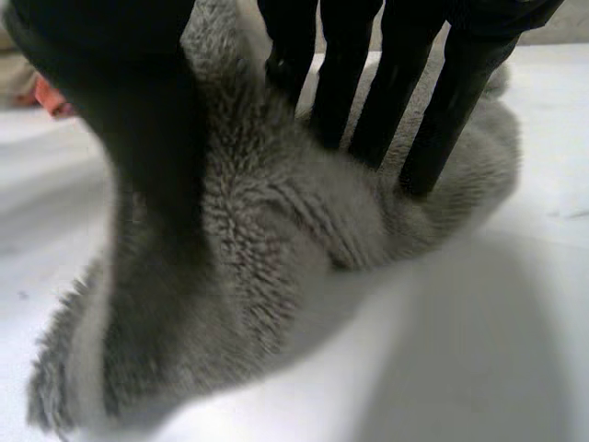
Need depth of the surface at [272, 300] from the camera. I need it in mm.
116 mm or so.

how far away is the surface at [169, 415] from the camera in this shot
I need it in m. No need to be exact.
Roughly 0.10 m.

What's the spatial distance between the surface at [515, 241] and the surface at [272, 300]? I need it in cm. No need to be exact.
I get 11 cm.

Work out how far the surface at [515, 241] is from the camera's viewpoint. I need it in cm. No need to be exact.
I'd estimate 16 cm.

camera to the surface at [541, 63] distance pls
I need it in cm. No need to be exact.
About 43 cm.

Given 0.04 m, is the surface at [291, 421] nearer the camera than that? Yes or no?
No.

